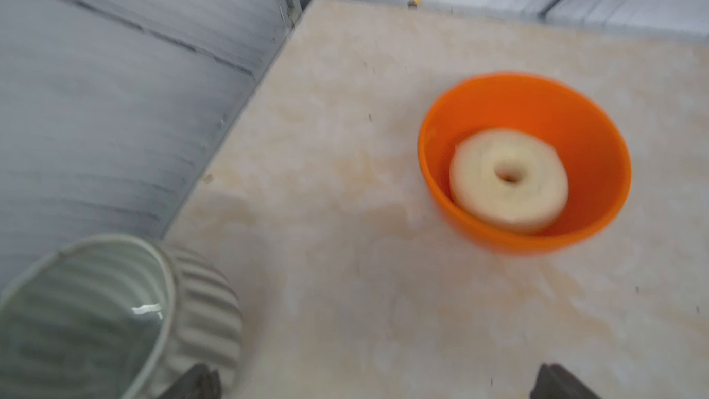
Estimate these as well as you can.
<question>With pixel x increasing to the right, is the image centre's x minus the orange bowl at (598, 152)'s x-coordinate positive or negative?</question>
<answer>negative</answer>
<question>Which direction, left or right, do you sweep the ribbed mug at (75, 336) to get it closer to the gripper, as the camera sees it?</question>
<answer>right</answer>
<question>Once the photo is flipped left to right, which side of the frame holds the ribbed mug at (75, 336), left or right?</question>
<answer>right</answer>
